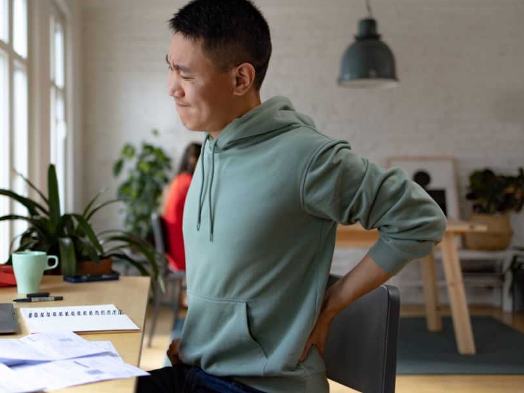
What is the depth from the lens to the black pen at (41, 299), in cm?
173.2
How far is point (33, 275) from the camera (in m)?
1.811
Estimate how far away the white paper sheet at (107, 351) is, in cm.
118.8
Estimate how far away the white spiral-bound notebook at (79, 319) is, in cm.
142.7
